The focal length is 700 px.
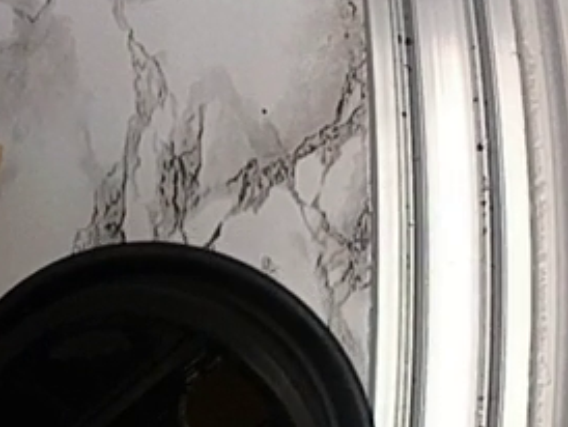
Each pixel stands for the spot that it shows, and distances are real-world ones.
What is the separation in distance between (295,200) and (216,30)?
2.77 inches

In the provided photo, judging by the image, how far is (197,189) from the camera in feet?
0.803

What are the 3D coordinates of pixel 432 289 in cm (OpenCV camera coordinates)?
(5.2, 2.5, 24.2)

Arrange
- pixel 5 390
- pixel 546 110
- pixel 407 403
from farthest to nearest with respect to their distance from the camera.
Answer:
pixel 546 110 → pixel 407 403 → pixel 5 390

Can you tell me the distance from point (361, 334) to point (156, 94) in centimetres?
11.2

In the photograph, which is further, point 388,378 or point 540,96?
point 540,96

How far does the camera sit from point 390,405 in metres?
0.234

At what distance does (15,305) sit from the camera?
0.397ft

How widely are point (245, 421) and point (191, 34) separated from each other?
0.176 meters

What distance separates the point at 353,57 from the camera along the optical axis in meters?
0.255

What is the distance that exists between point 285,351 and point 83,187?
15.1 cm

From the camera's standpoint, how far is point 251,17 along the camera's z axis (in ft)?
0.844

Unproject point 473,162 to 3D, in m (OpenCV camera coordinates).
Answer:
(0.069, -0.020, 0.251)

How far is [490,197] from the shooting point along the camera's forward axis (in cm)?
24.9

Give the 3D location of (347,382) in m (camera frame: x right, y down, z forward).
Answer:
(0.012, 0.029, 0.121)

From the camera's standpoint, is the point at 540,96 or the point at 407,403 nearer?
the point at 407,403

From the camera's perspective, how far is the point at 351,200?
0.804 ft

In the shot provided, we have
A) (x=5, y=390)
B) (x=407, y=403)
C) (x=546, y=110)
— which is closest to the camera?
(x=5, y=390)

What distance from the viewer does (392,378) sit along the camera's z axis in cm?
23.6

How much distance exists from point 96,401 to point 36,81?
0.564ft

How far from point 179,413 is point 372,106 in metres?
0.163

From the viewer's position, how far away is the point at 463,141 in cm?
25.2
